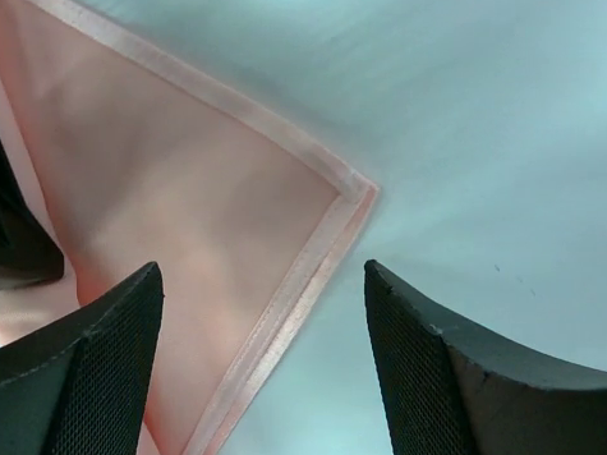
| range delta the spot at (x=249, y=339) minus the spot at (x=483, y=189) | 34 mm |
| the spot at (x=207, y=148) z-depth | 173 mm |
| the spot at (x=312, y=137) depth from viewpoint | 165 mm |
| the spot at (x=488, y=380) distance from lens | 71 mm |
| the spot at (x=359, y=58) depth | 154 mm |
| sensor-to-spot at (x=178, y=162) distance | 176 mm |
